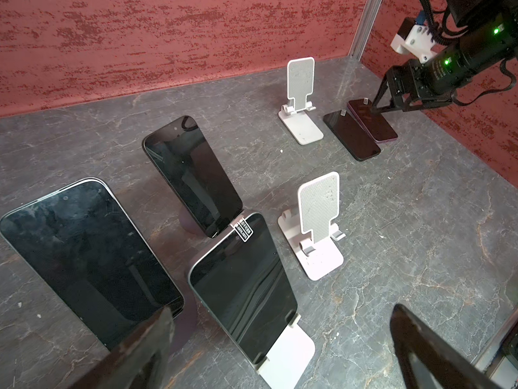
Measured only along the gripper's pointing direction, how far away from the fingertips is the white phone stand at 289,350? 9.8 centimeters along the approach axis.
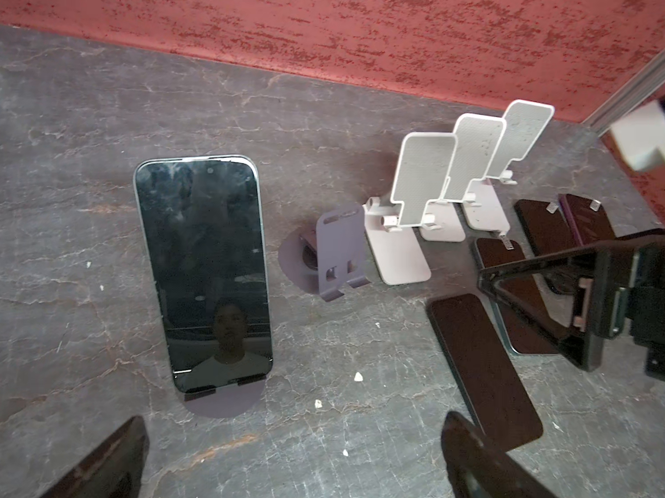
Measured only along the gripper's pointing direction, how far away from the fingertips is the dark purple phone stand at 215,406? 11.9 centimeters along the approach axis.
